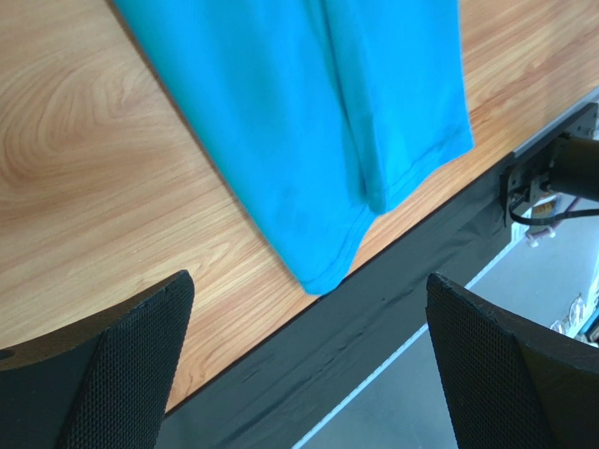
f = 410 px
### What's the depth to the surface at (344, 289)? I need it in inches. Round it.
12 inches

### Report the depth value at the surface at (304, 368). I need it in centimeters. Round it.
31 centimeters

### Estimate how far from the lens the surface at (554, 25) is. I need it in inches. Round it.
15 inches

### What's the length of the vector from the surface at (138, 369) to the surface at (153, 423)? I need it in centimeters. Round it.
2 centimeters

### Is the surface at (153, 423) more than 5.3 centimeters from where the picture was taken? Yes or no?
Yes

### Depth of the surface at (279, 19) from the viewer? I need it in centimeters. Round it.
20 centimeters

